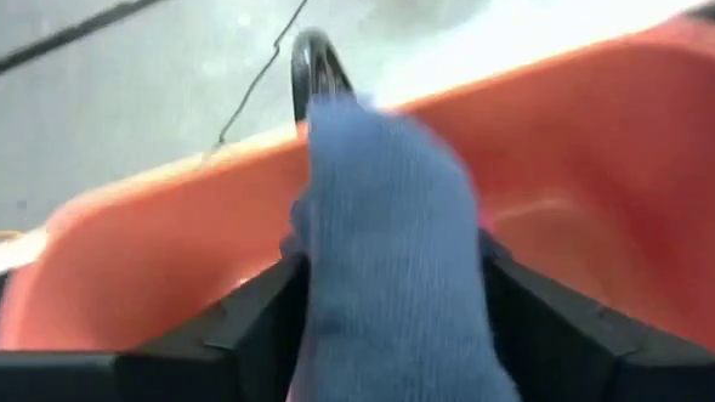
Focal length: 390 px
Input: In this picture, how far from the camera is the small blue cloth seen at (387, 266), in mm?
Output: 79 mm
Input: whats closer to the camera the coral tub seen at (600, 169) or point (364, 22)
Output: the coral tub seen at (600, 169)
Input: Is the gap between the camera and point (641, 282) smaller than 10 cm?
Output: no
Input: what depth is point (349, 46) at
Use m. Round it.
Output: 1.28 m
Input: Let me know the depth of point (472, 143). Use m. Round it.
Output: 0.12 m
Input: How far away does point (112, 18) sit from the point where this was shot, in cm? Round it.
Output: 160 cm
